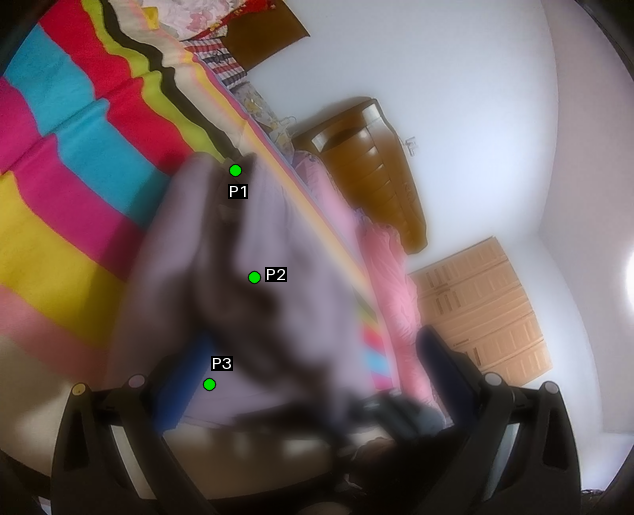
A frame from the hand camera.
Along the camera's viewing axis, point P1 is 18.8cm out.
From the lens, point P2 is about 13.5cm away.
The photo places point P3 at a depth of 10.9cm.
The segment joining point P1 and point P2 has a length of 10.6cm.
